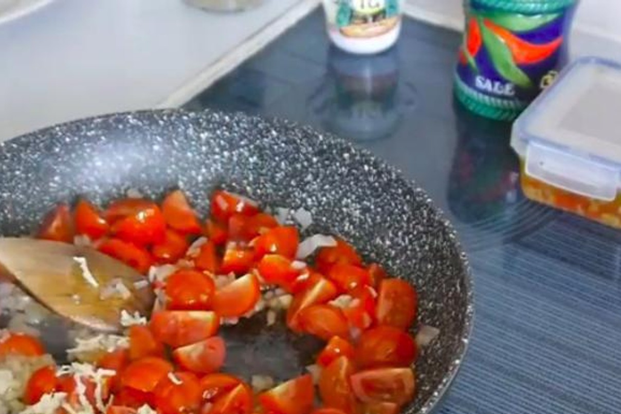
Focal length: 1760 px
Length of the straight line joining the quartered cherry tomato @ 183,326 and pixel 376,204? About 11.6 centimetres
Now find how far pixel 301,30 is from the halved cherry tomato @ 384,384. About 32.6 centimetres
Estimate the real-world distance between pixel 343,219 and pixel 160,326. About 11.6 centimetres
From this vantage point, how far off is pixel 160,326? About 83.5 centimetres
